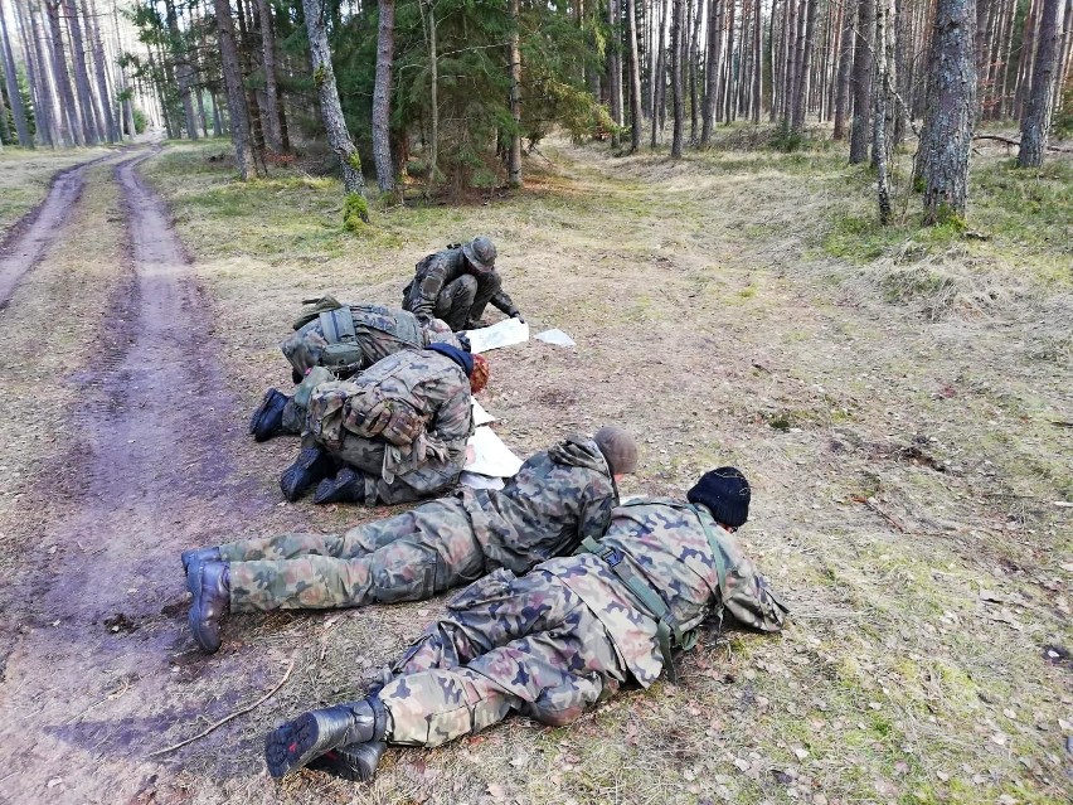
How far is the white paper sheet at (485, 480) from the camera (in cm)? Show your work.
Edges: (460, 478), (505, 485)
Real size ≈ 33.0 cm
Size in the image = √((505 − 460)² + (485 − 478)²) = 46 px
Focal length ≈ 690 px
Depth = focal length × real size ÷ size in the image = 690 × 33.0 ÷ 46 = 495.0 cm
